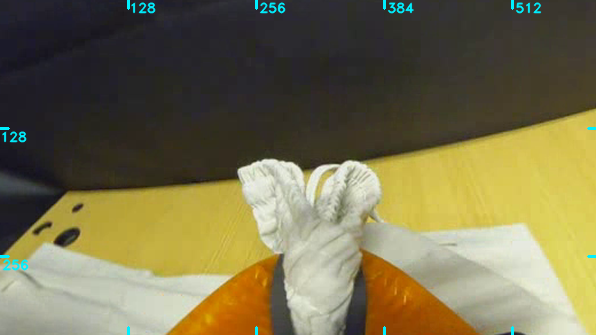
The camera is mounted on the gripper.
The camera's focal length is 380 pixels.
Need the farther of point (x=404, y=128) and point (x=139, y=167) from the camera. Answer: point (x=139, y=167)
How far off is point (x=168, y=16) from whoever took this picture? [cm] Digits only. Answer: 35.8
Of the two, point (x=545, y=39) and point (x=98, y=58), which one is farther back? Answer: point (x=98, y=58)
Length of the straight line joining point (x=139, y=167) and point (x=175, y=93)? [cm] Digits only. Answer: 22.3
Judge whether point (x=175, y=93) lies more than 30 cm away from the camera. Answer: yes
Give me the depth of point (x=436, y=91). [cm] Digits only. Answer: 41.2
